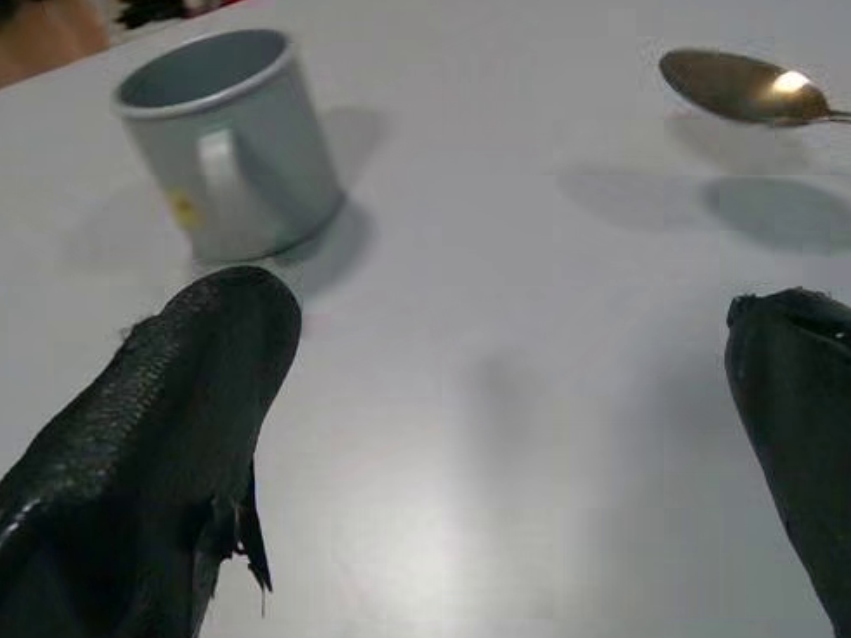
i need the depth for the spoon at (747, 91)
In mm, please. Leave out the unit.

257

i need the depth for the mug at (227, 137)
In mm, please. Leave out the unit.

273

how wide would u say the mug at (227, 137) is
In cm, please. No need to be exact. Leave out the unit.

7

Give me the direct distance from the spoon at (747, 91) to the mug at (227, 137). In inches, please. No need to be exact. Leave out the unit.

8

